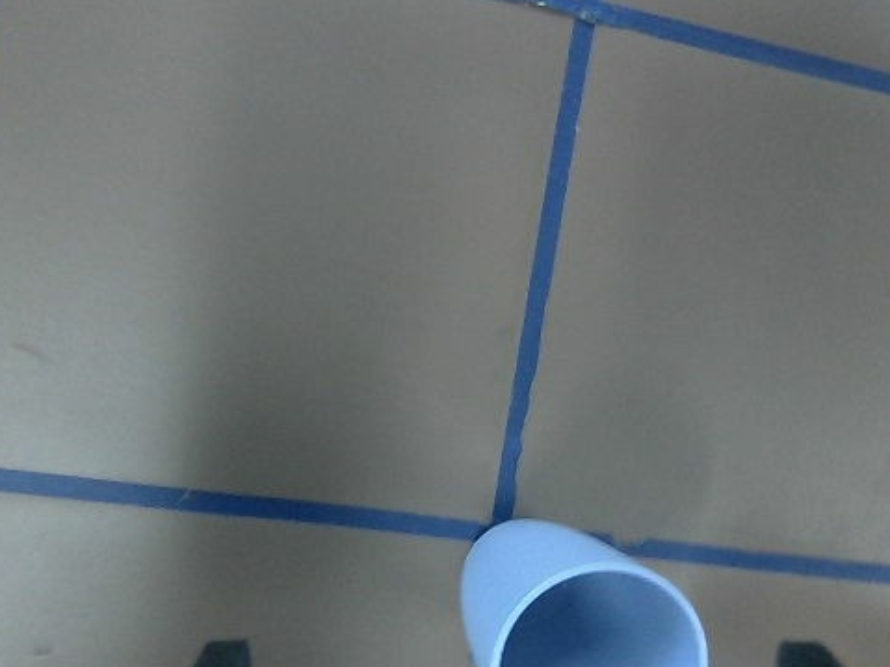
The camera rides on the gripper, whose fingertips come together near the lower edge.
Compared with the jaws, is the cup located at [589, 647] on the left or the right?
Right
How far forward along the approach axis does the cup located at [589, 647] sit relative to the gripper's fingertips?
Approximately 20.3 centimeters
